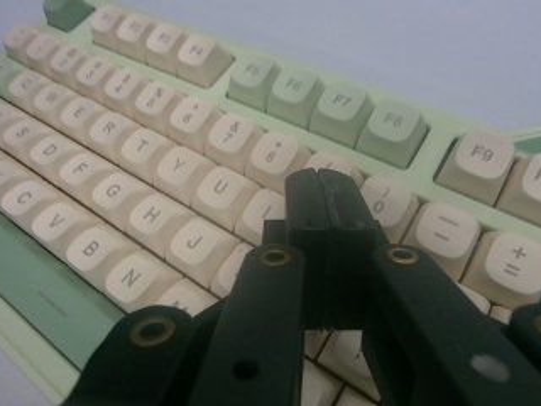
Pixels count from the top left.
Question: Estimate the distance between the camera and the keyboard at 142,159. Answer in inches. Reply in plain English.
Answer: The picture puts the keyboard at 142,159 at a depth of 5.2 in.

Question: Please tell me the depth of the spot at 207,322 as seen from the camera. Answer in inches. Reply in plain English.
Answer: In camera coordinates, the spot at 207,322 has a depth of 2.5 in.

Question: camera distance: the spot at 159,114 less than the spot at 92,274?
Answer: Nope

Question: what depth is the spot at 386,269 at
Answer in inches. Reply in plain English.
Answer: The spot at 386,269 sits 2.6 in from the camera.

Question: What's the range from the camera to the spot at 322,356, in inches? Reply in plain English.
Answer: The spot at 322,356 appears at a camera distance of 3.6 in.

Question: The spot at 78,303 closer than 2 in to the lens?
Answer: Nope

